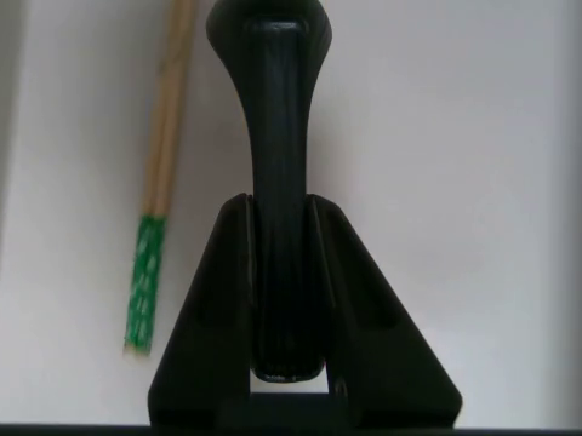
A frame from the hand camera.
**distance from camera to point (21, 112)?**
19.3 cm

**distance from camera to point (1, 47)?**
18.9 cm

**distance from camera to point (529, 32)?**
22.7 cm

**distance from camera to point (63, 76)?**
19.5 cm

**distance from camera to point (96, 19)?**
19.6 cm

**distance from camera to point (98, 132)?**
19.9 cm

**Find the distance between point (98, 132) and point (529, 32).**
23.9 cm

